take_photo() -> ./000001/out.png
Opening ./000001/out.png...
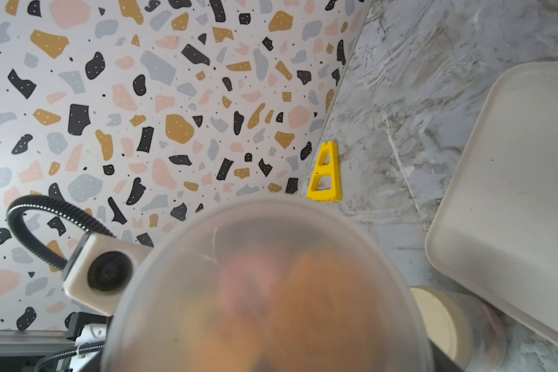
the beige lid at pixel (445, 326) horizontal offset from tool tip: right by 16.6 centimetres
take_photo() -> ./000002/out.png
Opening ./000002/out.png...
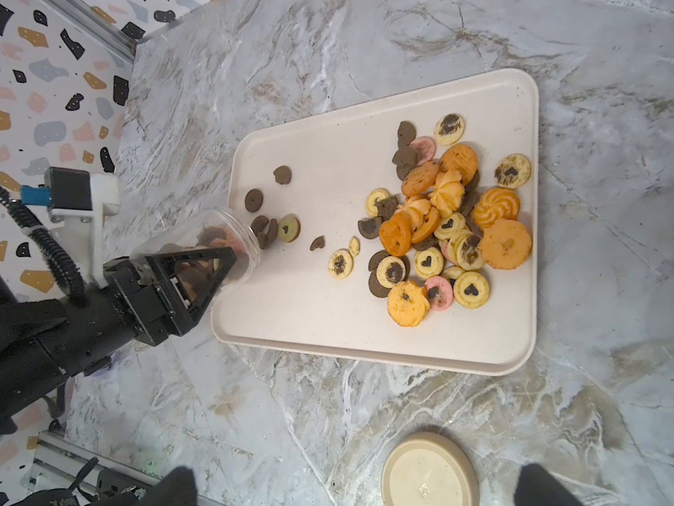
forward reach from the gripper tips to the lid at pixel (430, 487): 13.2 centimetres
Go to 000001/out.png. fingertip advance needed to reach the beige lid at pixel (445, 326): 13.5 centimetres
